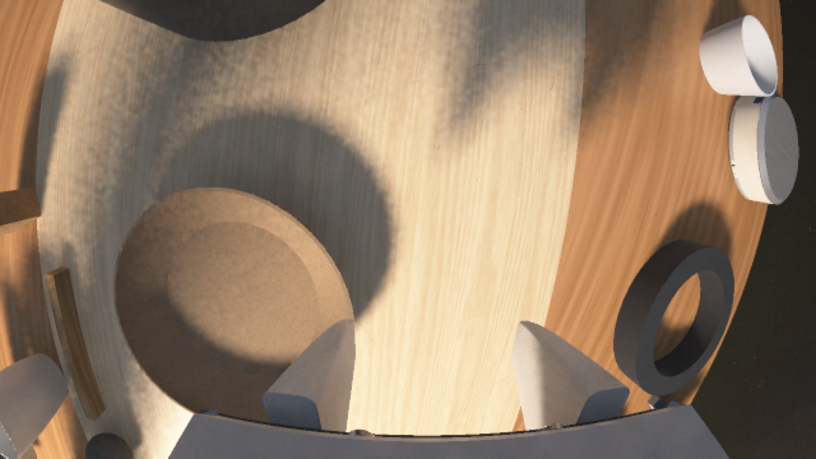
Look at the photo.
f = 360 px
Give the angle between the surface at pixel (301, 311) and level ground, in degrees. 0 degrees
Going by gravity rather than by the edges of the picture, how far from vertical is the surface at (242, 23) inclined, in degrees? 6 degrees
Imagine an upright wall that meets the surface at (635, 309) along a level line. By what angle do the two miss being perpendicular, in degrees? 90 degrees
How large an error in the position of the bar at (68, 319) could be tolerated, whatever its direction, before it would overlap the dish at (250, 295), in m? 0.061 m
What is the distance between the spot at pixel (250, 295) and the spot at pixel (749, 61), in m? 0.361 m
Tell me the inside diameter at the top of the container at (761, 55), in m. 0.053 m
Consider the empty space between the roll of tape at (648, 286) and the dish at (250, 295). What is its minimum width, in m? 0.158 m
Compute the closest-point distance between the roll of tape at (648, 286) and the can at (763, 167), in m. 0.059 m
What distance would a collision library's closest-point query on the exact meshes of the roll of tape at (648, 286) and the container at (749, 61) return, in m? 0.108 m
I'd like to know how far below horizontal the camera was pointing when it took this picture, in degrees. 77 degrees
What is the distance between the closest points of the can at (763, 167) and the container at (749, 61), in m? 0.005 m
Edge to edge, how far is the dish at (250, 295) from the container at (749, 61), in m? 0.261 m
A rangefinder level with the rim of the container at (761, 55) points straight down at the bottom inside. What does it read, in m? 0.037 m
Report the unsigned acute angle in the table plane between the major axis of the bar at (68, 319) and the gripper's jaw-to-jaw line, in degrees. 88 degrees
